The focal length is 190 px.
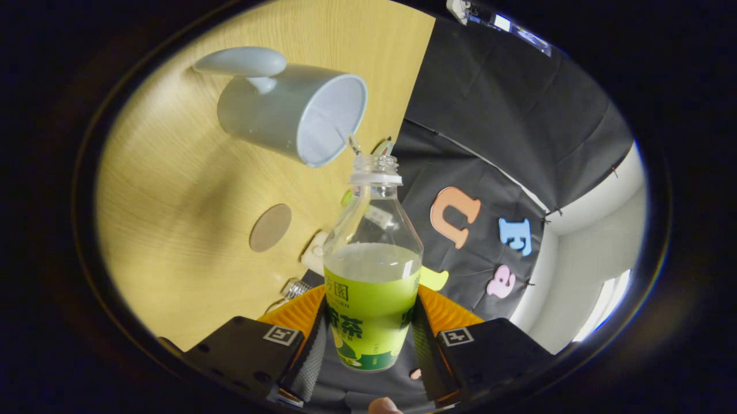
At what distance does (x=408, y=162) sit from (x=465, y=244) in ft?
1.876

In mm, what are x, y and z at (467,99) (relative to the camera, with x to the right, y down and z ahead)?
(478, -651, 685)

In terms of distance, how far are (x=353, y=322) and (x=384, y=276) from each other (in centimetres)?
4.4

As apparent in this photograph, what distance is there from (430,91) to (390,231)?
100.3 centimetres

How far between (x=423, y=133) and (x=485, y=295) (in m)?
1.146

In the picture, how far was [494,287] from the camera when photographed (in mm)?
843

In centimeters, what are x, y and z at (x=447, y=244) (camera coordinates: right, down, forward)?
(36.4, 19.0, 85.9)

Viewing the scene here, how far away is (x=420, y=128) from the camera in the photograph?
0.956 meters

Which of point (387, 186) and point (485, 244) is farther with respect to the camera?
point (485, 244)

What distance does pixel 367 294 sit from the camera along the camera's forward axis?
0.089 metres

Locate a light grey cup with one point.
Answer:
(288,111)

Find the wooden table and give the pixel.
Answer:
(173, 189)

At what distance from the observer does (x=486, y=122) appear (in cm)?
75.1

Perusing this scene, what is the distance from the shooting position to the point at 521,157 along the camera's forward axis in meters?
0.813

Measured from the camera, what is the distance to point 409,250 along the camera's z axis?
0.098 metres

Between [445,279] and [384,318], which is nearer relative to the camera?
[384,318]

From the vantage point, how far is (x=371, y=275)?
90 mm

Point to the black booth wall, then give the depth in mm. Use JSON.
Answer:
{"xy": [506, 103], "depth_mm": 579}

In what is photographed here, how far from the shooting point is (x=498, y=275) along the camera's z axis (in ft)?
2.825

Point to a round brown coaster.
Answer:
(271, 227)
